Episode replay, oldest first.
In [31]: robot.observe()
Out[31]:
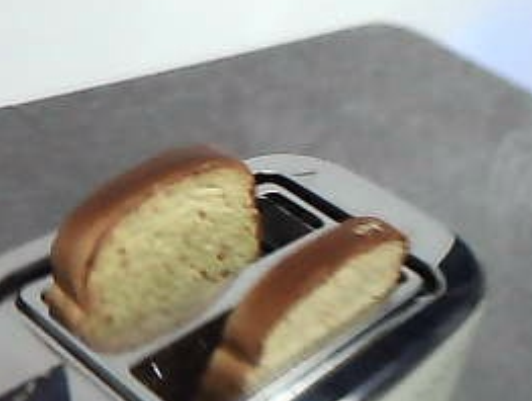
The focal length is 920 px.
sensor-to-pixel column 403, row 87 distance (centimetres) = 105.6
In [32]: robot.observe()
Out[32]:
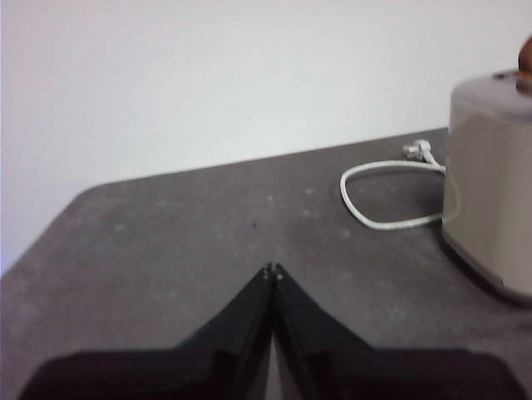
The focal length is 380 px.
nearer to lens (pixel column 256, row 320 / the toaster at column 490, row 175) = pixel column 256, row 320
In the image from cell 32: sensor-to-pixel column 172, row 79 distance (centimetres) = 70.0
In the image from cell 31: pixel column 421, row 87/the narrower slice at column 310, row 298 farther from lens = pixel column 421, row 87
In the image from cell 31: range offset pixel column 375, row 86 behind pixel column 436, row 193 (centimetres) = 18.1
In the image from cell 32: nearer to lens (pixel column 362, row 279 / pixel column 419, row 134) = pixel column 362, row 279
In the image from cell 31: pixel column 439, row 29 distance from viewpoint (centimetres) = 135.9
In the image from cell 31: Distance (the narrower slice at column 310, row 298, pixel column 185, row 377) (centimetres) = 5.7
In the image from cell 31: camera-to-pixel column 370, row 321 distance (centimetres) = 39.7
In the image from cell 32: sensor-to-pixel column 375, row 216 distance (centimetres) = 51.4
